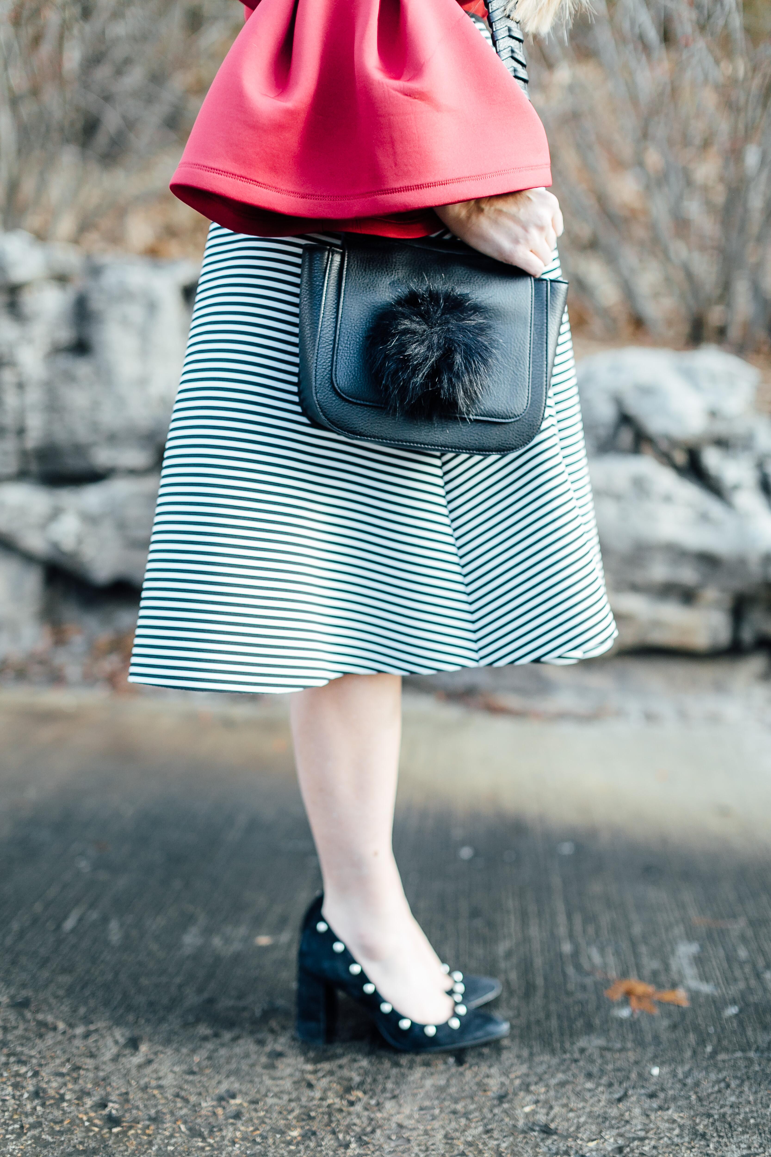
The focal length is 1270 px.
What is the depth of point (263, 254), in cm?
125.4
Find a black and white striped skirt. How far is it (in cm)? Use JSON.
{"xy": [348, 521], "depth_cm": 129.0}
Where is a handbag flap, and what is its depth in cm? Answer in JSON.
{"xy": [445, 272], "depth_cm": 122.7}
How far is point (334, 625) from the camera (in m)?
1.293
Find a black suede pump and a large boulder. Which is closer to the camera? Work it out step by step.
Black suede pump: at (357, 986), depth ~ 138.8 cm
Large boulder: at (667, 399), depth ~ 241.9 cm
Depths: 138.8 < 241.9
Closer to the camera: black suede pump
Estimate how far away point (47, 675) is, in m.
2.565
